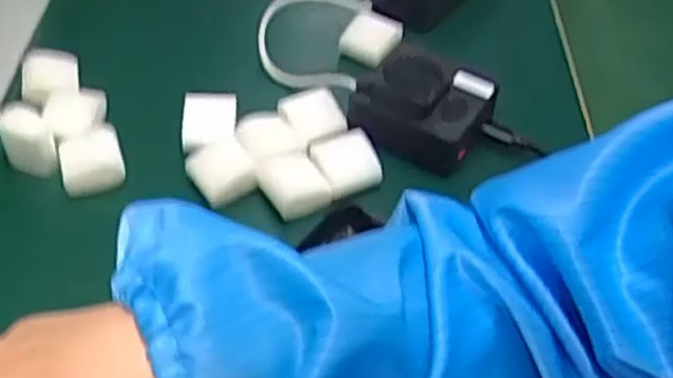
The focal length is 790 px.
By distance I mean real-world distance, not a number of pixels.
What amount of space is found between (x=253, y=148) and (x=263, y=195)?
0.030m

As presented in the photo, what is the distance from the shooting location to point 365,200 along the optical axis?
1.614 ft

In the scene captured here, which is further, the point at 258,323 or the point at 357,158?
the point at 357,158

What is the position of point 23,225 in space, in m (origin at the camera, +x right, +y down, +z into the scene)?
(-0.185, 0.022, 0.460)

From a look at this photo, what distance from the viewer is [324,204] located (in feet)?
1.561

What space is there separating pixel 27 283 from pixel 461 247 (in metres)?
0.258

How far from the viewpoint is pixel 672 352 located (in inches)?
12.35

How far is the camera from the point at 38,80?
1.703 feet

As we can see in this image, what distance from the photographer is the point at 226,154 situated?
48.1cm

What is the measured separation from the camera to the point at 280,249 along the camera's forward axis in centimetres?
27.5

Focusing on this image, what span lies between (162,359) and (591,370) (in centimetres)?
17.6

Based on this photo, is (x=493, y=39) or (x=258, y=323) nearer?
(x=258, y=323)

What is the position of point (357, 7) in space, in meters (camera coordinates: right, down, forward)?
(0.015, -0.133, 0.583)

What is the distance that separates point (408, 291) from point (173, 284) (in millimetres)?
99

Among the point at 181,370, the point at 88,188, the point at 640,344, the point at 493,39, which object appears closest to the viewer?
the point at 181,370

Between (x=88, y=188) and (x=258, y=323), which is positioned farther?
(x=88, y=188)

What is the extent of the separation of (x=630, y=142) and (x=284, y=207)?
0.693ft

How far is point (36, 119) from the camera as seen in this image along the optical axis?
47.5cm

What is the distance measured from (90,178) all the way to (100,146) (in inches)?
0.82

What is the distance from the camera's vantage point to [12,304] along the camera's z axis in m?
0.436

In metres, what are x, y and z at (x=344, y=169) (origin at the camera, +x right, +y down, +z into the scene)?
(0.005, -0.012, 0.484)

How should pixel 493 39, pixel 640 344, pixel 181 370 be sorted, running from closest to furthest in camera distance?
pixel 181 370 → pixel 640 344 → pixel 493 39

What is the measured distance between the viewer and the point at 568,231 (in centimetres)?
31.4
